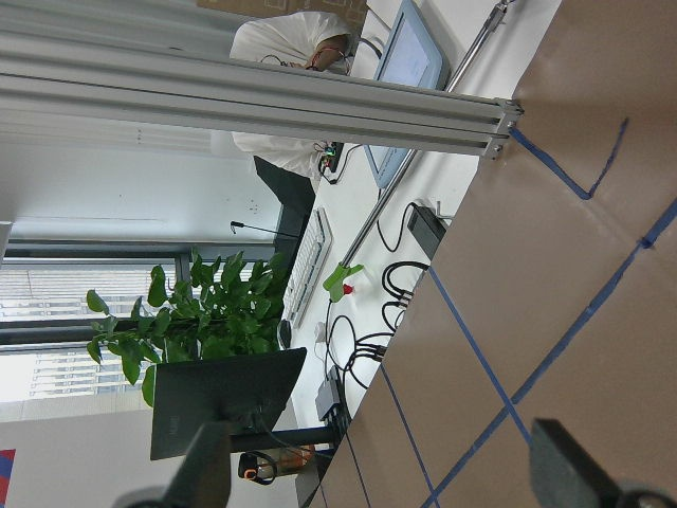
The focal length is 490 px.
How far into the scene is the surface at (377,435), counting from the camera?
A. 141.0 centimeters
B. 90.3 centimeters

B

Does the camera see the surface at (493,205) from a shorter distance than the surface at (38,109)?
A. Yes
B. No

B

Depth estimate for the surface at (284,375), please.
A. 112.0 centimeters
B. 228.1 centimeters
C. 55.0 centimeters

A

From this vantage point, how far off is the surface at (366,467)?
A. 94.2 centimeters
B. 216.7 centimeters
C. 142.8 centimeters

A

